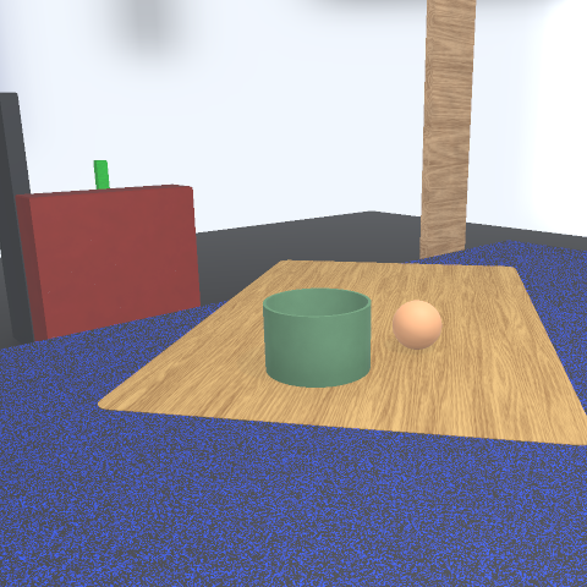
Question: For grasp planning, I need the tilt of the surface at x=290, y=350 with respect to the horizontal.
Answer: 89 degrees

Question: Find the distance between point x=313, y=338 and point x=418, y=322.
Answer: 144 mm

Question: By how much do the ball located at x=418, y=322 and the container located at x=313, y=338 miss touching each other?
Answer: 42 mm

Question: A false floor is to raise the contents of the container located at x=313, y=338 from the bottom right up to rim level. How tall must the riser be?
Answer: 67 mm

